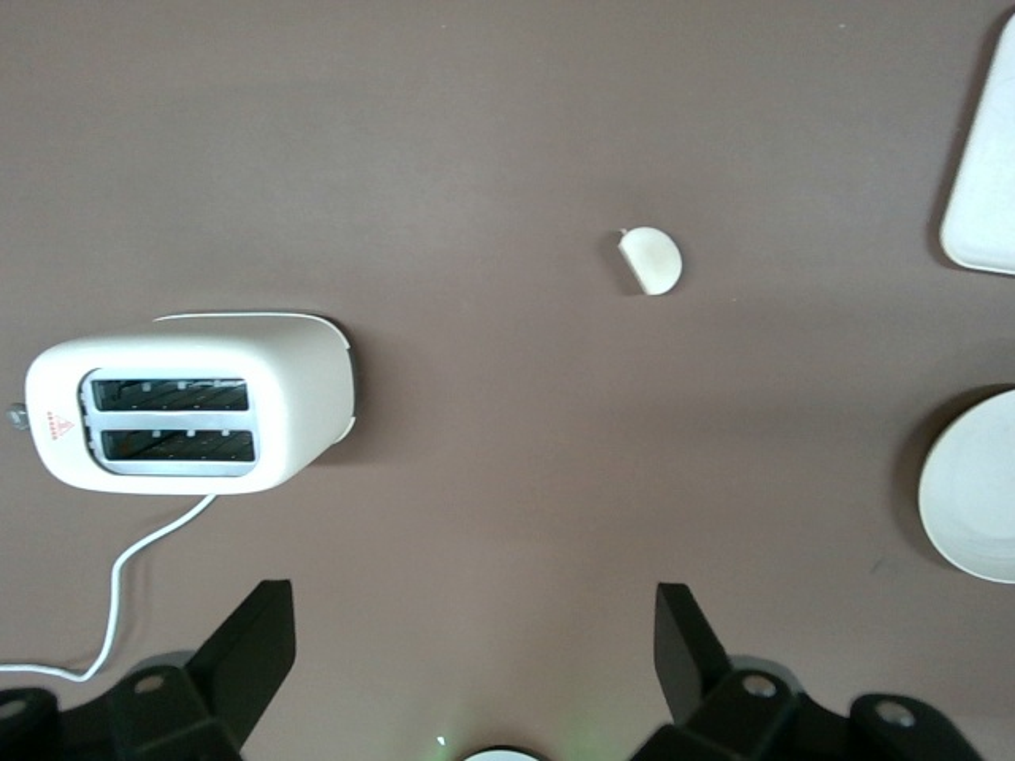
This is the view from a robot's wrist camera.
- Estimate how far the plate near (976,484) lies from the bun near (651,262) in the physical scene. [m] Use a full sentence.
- The bun and the plate sit about 0.395 metres from each other.
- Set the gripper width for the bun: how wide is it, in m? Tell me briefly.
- Measured across, the bun comes to 0.047 metres.
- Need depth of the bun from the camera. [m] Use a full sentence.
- The distance between the lens and the bun is 0.545 metres.
